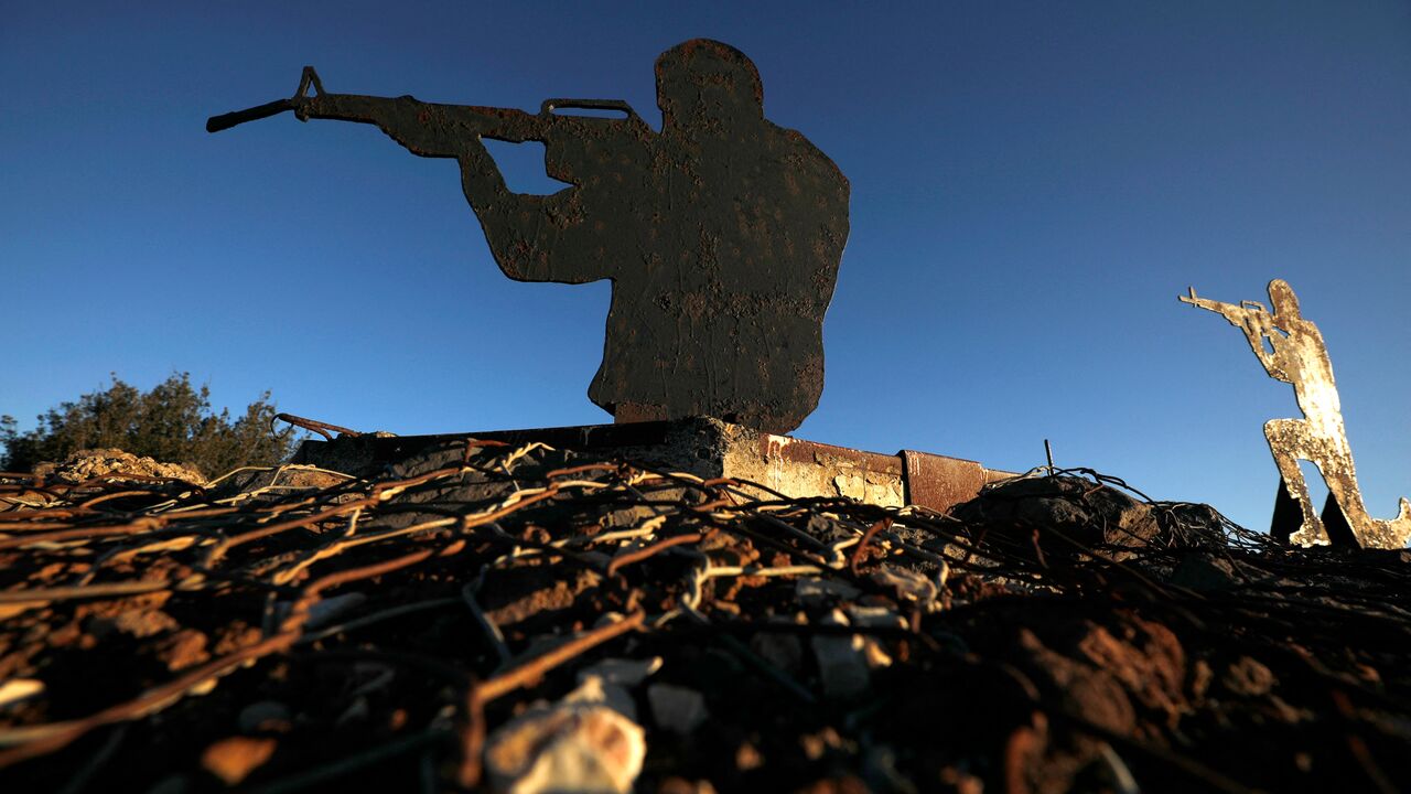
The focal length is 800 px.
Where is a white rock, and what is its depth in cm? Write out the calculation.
Pixel: (841, 662)
Endpoints: (832, 611), (850, 698)
Apparent size = √((850 - 832)² + (698 - 611)²) = 89 px
True size ≈ 5.4 cm
Distance from the camera = focal length · true size / apparent size = 800 · 5.4 / 89 = 48.5 cm
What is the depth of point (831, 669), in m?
0.48
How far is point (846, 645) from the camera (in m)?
0.49
